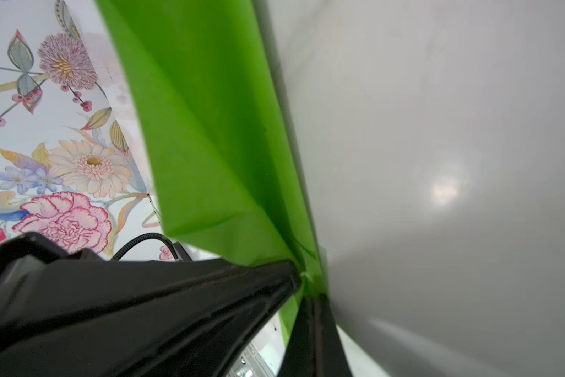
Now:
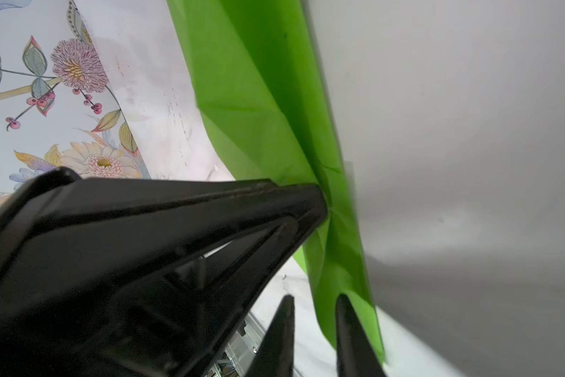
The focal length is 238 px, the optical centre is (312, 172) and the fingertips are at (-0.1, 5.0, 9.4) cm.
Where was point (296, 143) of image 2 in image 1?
[272, 228]
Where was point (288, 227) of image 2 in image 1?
[261, 302]
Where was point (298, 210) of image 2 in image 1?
[271, 286]
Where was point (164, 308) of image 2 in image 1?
out of view
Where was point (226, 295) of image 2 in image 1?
[200, 366]
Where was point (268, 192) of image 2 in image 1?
[242, 276]
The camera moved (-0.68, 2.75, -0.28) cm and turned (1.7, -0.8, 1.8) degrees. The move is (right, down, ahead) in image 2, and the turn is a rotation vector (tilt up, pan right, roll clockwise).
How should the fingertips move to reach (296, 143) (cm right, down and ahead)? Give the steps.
In image 1: (272, 228)
Lens distortion: small
Corrected for the turn = (272, 228) rotated by (-1.7, 0.8, -1.8) degrees = (277, 237)
Parallax in y = 237 - 143 = 94 px
Pixels from centre = 237 - 172 = 65 px
Depth = (focal length * move down - pixels from centre * move ahead) / parallax = (238 * 2.75 - 65 * (-0.28)) / 94 = (654.5 - (-18.2)) / 94 = 672.7 / 94 = 7.2 cm
Right of the camera = (x - centre x) * depth / focal length = (296 - 312) * 7.2 / 238 = -0.5 cm
Down from the camera = (y - centre y) * depth / focal length = (143 - 172) * 7.2 / 238 = -0.9 cm
From the fingertips = (right, down, depth) - fingertips = (-0.5, -0.9, 7.2) - (-0.1, 5.0, 9.4) = (-0.4, -5.9, -2.2) cm
Between the fingers? no
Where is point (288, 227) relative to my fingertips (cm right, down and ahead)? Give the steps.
In image 1: (261, 302)
Lens distortion: small
Corrected for the turn = (261, 302) rotated by (-1.7, 0.8, -1.8) degrees = (268, 312)
Parallax in y = 312 - 227 = 85 px
Pixels from centre = 312 - 172 = 140 px
Depth = (focal length * move down - pixels from centre * move ahead) / parallax = (238 * 2.75 - 140 * (-0.28)) / 85 = (654.5 - (-39.2)) / 85 = 693.7 / 85 = 8.2 cm
Right of the camera = (x - centre x) * depth / focal length = (288 - 312) * 8.2 / 238 = -0.8 cm
Down from the camera = (y - centre y) * depth / focal length = (227 - 172) * 8.2 / 238 = 1.9 cm
From the fingertips = (right, down, depth) - fingertips = (-0.8, 1.9, 8.2) - (-0.1, 5.0, 9.4) = (-0.7, -3.1, -1.2) cm
Between the fingers? no
